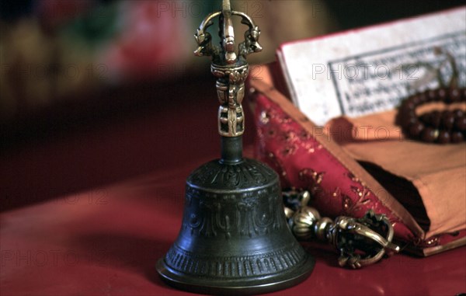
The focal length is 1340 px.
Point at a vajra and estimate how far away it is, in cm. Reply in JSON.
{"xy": [342, 231], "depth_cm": 80.4}
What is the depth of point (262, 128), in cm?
88.6
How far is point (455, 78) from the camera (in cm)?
101.2
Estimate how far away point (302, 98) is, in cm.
92.6
